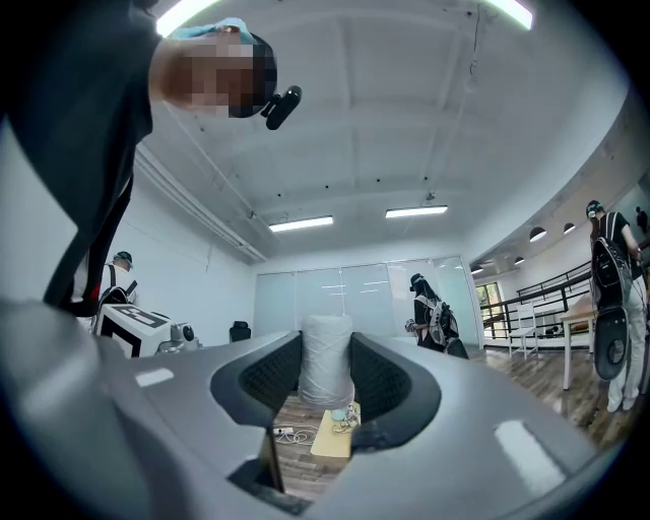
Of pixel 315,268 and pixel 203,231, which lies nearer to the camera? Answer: Pixel 203,231.
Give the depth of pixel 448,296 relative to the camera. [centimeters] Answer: Around 269 cm.
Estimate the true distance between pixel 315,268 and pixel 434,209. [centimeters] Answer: Around 263 cm.
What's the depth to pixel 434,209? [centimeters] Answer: Around 220 cm.
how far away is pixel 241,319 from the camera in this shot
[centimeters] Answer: Around 305 cm.
